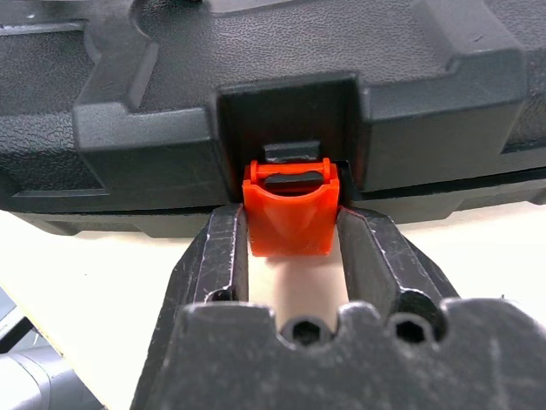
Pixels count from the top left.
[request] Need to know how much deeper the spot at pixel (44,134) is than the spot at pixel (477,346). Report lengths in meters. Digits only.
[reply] 0.040
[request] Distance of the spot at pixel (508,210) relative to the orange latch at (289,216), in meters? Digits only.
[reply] 0.087
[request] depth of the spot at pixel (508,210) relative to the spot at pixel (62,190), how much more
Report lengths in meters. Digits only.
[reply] 0.021
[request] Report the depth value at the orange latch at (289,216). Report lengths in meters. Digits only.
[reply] 0.099
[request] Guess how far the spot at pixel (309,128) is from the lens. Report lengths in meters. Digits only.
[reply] 0.095
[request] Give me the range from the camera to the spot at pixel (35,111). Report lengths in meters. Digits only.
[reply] 0.095
